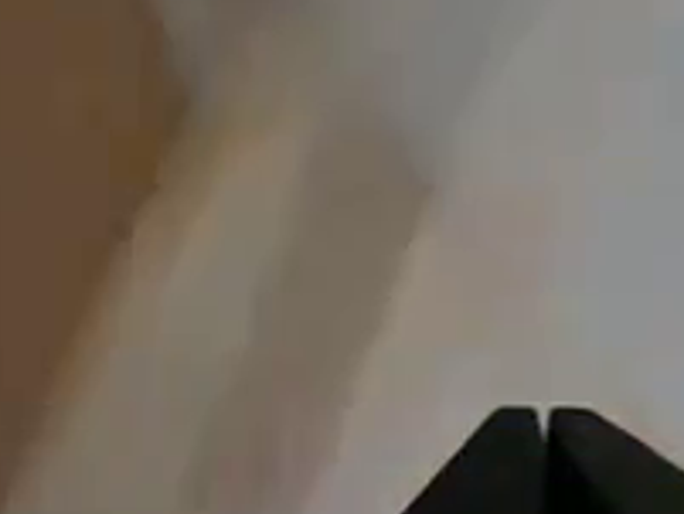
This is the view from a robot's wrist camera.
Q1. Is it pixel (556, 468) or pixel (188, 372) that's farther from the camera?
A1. pixel (188, 372)

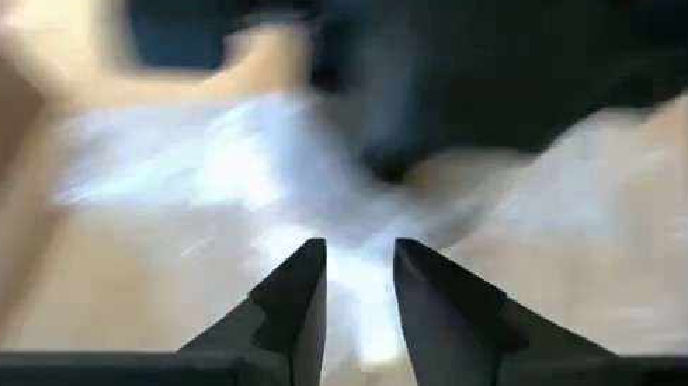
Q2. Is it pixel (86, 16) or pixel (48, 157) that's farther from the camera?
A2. pixel (86, 16)

